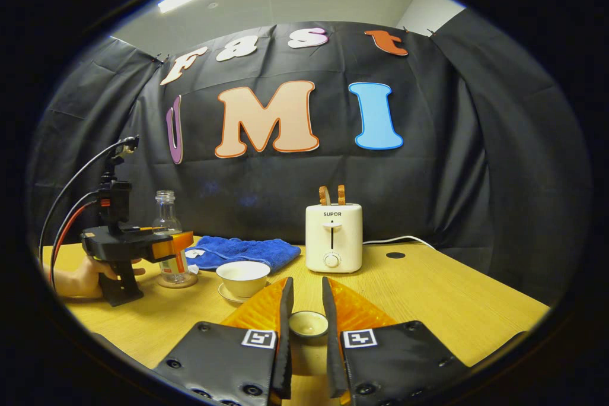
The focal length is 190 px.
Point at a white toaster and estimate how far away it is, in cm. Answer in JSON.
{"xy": [331, 221], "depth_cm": 38.5}
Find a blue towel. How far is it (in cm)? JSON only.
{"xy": [271, 252], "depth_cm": 43.6}
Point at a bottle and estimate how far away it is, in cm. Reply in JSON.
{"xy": [165, 225], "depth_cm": 27.1}
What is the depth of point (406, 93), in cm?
54.4
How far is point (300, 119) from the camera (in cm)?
59.6
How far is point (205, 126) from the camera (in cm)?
62.7
